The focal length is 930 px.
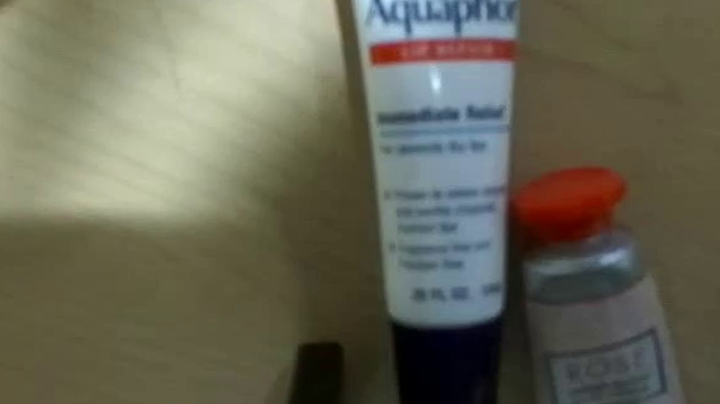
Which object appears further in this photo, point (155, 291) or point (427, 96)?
point (155, 291)

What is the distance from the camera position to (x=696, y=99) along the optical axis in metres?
0.15

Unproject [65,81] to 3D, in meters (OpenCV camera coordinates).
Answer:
(-0.047, -0.019, 0.155)

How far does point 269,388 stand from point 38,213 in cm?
4.9

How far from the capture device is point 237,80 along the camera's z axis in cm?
15.4

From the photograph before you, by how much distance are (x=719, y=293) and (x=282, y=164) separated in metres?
0.08

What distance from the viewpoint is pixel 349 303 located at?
6.28 inches

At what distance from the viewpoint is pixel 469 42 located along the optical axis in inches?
5.46

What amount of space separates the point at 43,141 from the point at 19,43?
16mm

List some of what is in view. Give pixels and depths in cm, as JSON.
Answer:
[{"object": "white Aquaphor tube", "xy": [441, 153], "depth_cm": 13.9}]

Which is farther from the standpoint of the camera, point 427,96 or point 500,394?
point 500,394

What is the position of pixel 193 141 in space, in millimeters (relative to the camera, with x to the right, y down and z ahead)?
(-27, -10, 156)

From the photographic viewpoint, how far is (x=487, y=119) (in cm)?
14.0

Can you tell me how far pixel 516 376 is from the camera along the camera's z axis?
160 mm

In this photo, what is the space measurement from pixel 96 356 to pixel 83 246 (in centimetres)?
2.0

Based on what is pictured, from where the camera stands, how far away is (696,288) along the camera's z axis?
6.19 inches

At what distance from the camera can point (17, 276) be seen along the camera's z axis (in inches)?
6.33
